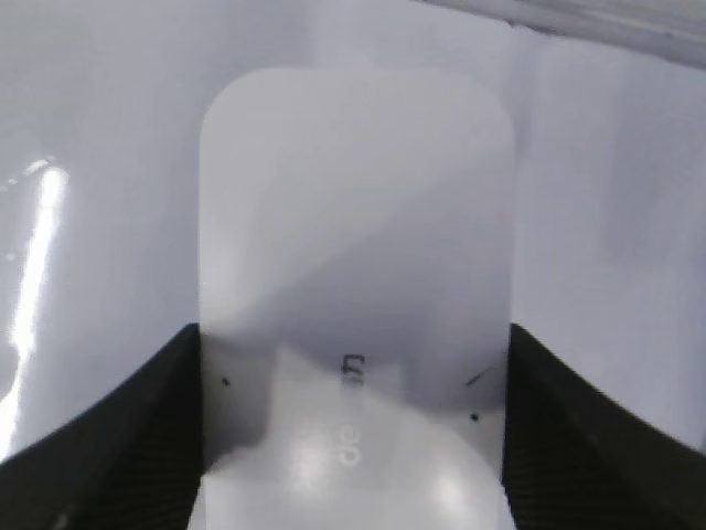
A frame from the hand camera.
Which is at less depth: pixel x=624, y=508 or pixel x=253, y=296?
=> pixel x=624, y=508
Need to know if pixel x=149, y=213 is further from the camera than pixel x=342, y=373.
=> yes
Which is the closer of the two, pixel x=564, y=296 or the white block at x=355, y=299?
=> the white block at x=355, y=299
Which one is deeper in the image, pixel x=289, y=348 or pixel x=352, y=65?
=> pixel x=352, y=65
